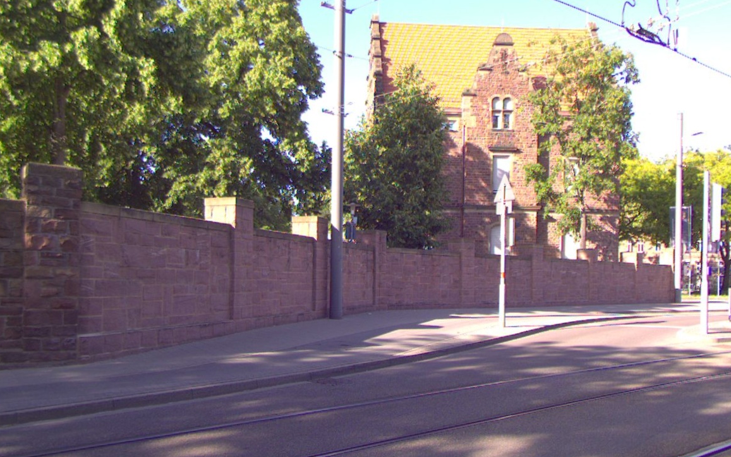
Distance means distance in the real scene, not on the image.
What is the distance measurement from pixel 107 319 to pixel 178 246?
7.04 ft

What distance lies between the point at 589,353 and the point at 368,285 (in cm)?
999

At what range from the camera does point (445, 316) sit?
17.9 m

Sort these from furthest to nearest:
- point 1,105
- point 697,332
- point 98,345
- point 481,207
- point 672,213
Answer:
1. point 481,207
2. point 672,213
3. point 1,105
4. point 697,332
5. point 98,345

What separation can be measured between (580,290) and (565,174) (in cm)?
1033

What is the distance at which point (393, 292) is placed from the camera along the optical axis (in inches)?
868

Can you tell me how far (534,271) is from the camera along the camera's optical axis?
91.5 ft

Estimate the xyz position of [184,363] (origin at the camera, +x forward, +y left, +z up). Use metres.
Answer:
(8.76, 2.61, -1.86)

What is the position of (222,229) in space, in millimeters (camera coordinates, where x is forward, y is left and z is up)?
(12590, 2923, -15)

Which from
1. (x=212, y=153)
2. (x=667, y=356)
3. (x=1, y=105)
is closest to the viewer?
(x=667, y=356)

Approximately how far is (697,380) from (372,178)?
19.0 metres

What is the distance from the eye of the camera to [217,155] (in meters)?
31.1

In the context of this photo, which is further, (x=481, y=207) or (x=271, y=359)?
(x=481, y=207)

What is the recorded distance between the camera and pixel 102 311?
9433mm

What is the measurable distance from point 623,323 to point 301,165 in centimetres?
1974

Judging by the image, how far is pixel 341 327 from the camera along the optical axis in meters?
13.9

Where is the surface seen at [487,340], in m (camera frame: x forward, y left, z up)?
(13.93, -2.73, -2.41)

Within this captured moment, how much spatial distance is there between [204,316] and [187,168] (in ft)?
72.9

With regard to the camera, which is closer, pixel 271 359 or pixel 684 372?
pixel 271 359

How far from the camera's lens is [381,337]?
12.4 m

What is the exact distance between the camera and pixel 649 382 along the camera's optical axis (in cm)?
898

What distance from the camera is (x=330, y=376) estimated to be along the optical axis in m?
8.99

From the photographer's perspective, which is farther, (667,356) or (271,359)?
(667,356)
